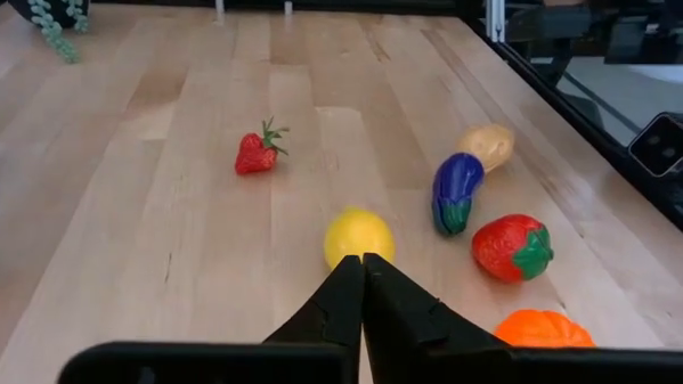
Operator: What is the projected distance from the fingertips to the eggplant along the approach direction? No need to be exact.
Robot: Estimated 0.17 m.
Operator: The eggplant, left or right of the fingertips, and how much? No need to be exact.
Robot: Looks like 0.09 m right.
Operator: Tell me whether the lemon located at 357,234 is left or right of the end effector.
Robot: Right.
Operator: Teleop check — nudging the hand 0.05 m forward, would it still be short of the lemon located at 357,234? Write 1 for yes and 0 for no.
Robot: 1
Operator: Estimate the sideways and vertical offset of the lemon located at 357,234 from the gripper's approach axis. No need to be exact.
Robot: You'd move 0.01 m right and 0.03 m down.
